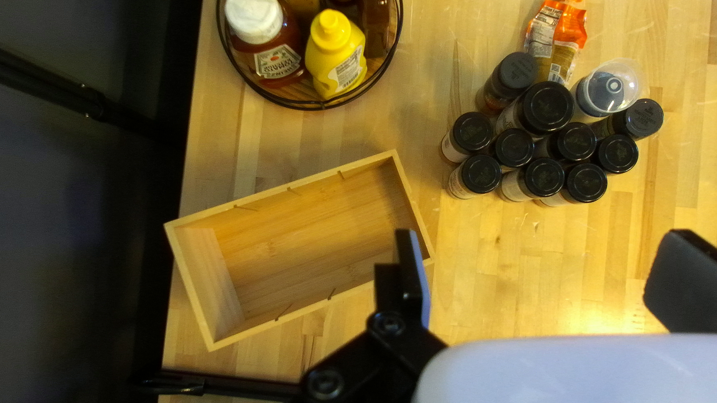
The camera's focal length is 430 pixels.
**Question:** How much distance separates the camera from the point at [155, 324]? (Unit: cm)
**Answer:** About 79.5 cm

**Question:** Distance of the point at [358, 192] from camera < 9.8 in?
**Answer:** No

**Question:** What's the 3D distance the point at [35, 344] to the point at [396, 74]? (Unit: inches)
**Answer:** About 23.2 in

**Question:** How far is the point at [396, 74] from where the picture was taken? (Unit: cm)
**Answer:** About 59.1 cm

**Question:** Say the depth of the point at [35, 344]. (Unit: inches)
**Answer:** About 21.1 in

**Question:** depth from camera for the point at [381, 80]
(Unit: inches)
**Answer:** About 23.3 in

